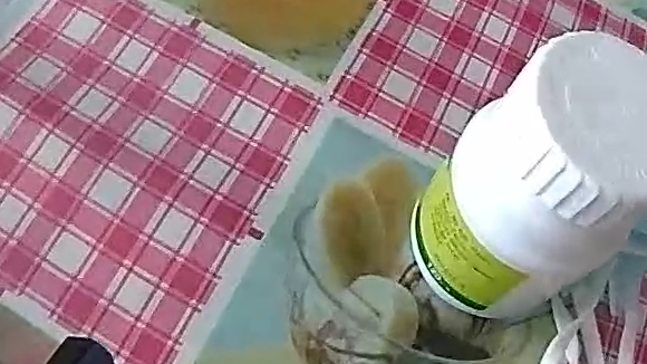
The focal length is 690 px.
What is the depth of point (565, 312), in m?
0.244
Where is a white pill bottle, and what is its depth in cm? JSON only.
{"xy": [551, 175], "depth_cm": 15.8}
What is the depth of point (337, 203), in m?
0.246
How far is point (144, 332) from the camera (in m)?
0.205
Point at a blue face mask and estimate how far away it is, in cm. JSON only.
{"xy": [612, 286], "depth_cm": 24.8}
